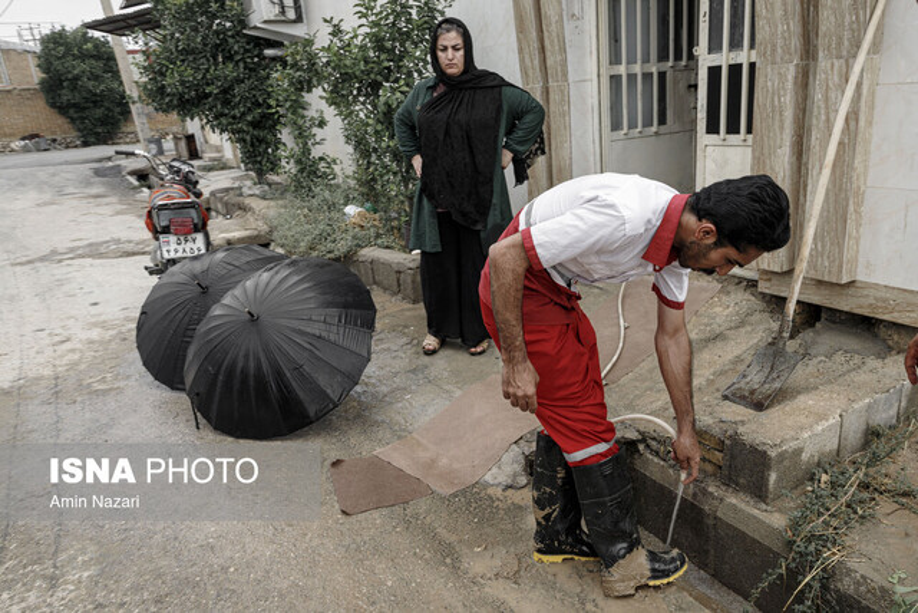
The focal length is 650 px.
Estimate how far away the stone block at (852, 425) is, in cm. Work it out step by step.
Opposite edges: (856, 403), (852, 454)
Actual span ≈ 20.2 cm
Span in pixels = √((856 − 852)² + (454 − 403)²) = 51 px
Depth = focal length × actual span / span in pixels = 650 × 20.2 / 51 = 257.5 cm
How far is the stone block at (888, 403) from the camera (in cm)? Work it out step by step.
Opposite edges: (897, 384), (887, 427)
Actual span ≈ 18.1 cm
Span in pixels = √((897 − 887)² + (427 − 384)²) = 44 px
Depth = focal length × actual span / span in pixels = 650 × 18.1 / 44 = 267.4 cm
